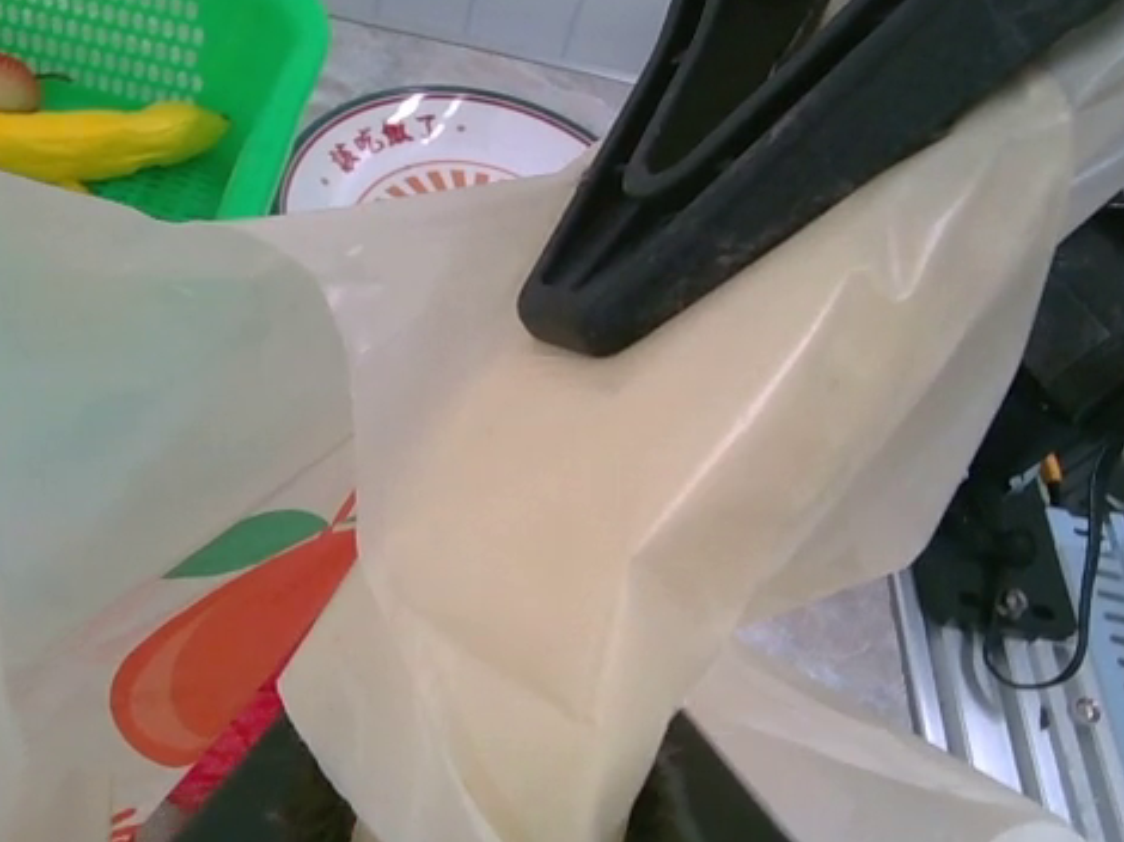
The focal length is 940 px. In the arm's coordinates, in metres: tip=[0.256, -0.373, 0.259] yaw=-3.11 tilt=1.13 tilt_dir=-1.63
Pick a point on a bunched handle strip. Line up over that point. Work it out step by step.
Bunched handle strip: at (515, 606)
Spot straight below the gripper: (476, 714)
Error right in the picture ≈ 0.000 m
Error up in the picture ≈ 0.004 m
Picture right, in the arm's axes = (cos(yaw), sin(yaw)) = (cos(-3.11), sin(-3.11)) = (-1.000, -0.032)
Picture up, in the arm's axes = (-sin(yaw), cos(yaw)) = (0.032, -1.000)
Move = error right · picture right + error up · picture up = 0.000 · (-1.000, -0.032) + 0.004 · (0.032, -1.000) = (0.000, -0.004) m
New position = tip + move = (0.256, -0.373) + (0.000, -0.004) = (0.256, -0.377) m
Length of the move = √(0.000² + (-0.004)²) = 0.004 m
Lined up before moving (within 0.02 m)? 0.004 < 0.02, so yes
